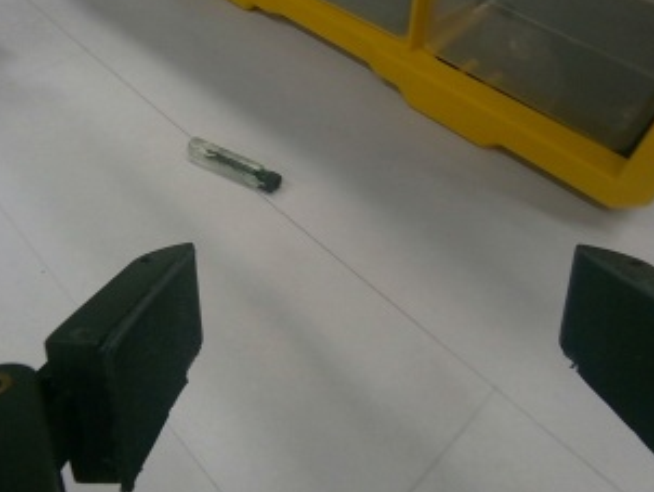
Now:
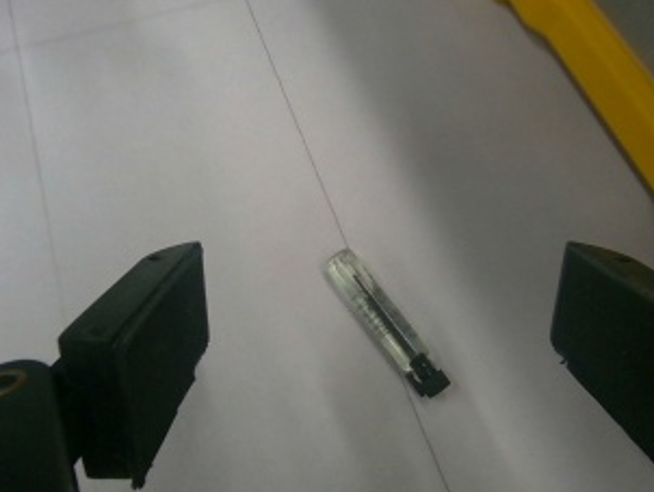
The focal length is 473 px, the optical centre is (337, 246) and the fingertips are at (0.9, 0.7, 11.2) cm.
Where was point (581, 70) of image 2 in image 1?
[305, 21]
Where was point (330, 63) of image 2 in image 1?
[157, 67]
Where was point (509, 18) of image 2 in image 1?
[261, 17]
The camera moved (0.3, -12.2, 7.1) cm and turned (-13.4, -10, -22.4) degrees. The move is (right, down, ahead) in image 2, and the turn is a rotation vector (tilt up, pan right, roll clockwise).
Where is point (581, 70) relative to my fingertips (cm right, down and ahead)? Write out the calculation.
In image 1: (305, 21)
Lens distortion: small
With the camera's turn undone = (305, 21) rotated by (13.4, 10, 22.4) degrees = (516, -116)
Shift in y = -116 − 70 = -186 px
Pixels from centre = -116 − 246 = -362 px
Depth = (focal length × move down − pixels from centre × move ahead) ÷ shift = (473 × (-12.2) − (-362) × 7.1) ÷ (-186) = (-5770.6 − (-2570.2)) ÷ (-186) = -3200.4 ÷ (-186) = 17.2 cm
Right of the camera ≈ 9.0 cm
Down from the camera ≈ -6.5 cm
Offset = (right, down, depth) − fingertips = (9.0, -6.5, 17.2) − (0.9, 0.7, 11.2) = (8.1, -7.2, 6.0) cm
Between the fingers? no
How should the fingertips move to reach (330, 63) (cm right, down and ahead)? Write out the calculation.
In image 1: (157, 67)
Lens distortion: small
With the camera's turn undone = (157, 67) rotated by (13.4, 10, 22.4) degrees = (337, -109)
Shift in y = -109 − 63 = -172 px
Pixels from centre = -109 − 246 = -355 px
Depth = (focal length × move down − pixels from centre × move ahead) ÷ shift = (473 × (-12.2) − (-355) × 7.1) ÷ (-172) = (-5770.6 − (-2520.5)) ÷ (-172) = -3250.1 ÷ (-172) = 18.9 cm
Right of the camera = (x − centre x) × depth ÷ focal length = (330 − 337) × 18.9 ÷ 473 = -0.3 cm
Down from the camera = (y − centre y) × depth ÷ focal length = (63 − 246) × 18.9 ÷ 473 = -7.3 cm
Offset = (right, down, depth) − fingertips = (-0.3, -7.3, 18.9) − (0.9, 0.7, 11.2) = (-1.2, -8.0, 7.7) cm
Between the fingers? no
